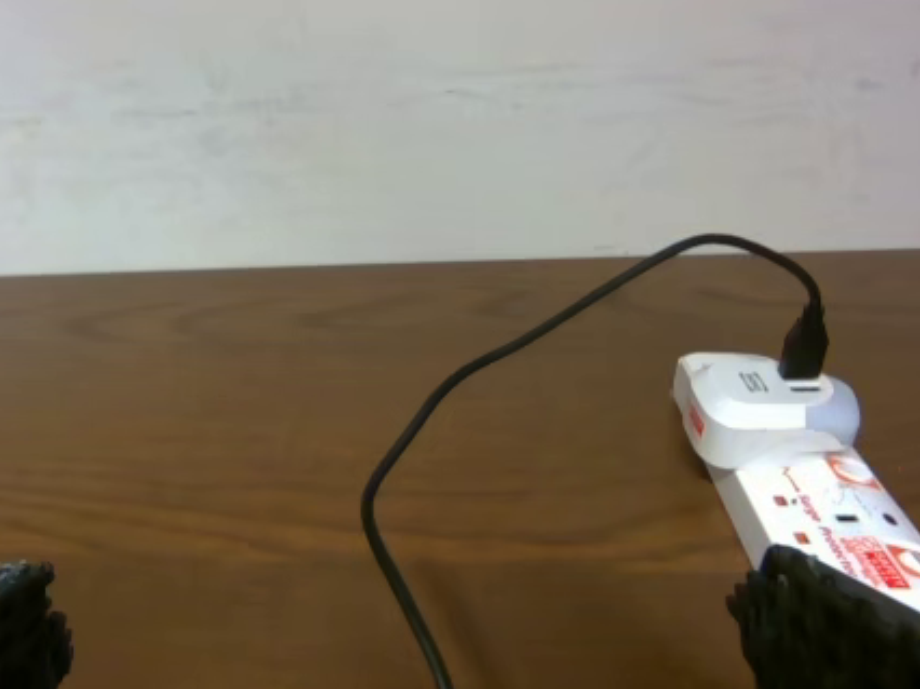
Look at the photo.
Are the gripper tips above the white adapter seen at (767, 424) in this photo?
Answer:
no
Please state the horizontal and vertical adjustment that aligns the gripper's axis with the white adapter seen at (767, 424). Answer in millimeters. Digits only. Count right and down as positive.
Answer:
[169, 78]
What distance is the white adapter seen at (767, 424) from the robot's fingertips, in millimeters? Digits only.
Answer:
271
